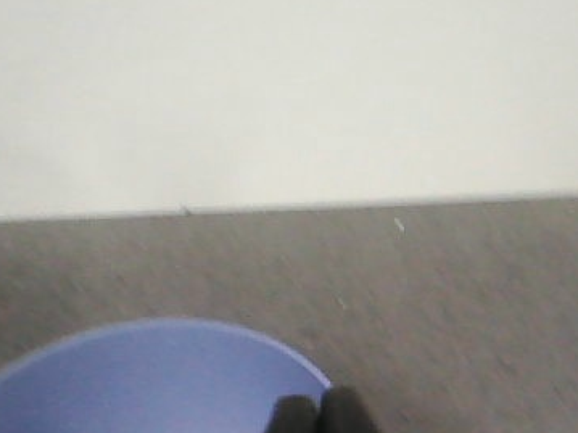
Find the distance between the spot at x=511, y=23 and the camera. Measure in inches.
19.7 inches
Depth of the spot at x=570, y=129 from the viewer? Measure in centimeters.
53.8 centimeters
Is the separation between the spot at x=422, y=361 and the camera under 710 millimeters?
yes
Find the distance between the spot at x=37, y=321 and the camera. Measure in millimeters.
449 millimeters
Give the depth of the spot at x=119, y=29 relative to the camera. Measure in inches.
19.6 inches
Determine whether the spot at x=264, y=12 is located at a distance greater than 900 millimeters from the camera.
no
